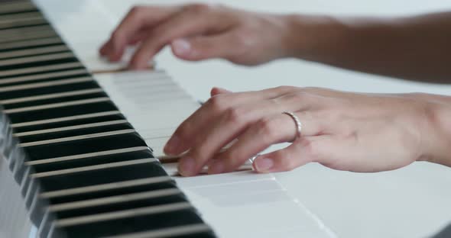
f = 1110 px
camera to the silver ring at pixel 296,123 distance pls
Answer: Roughly 31.3 inches
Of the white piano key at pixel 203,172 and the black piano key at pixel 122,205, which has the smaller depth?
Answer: The black piano key
